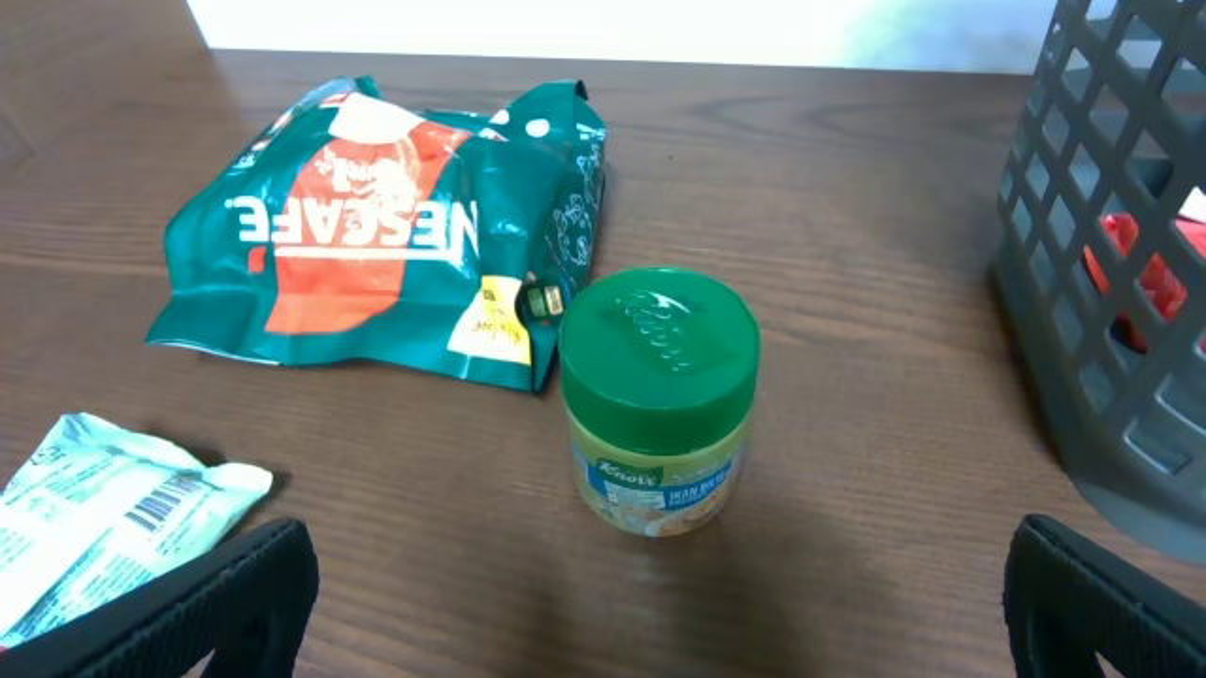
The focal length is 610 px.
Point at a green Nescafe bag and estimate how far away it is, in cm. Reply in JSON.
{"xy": [383, 242], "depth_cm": 29.1}
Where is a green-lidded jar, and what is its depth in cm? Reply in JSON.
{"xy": [660, 328], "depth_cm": 20.0}
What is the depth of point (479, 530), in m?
0.242
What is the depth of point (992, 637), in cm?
20.7
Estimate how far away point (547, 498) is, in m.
0.251
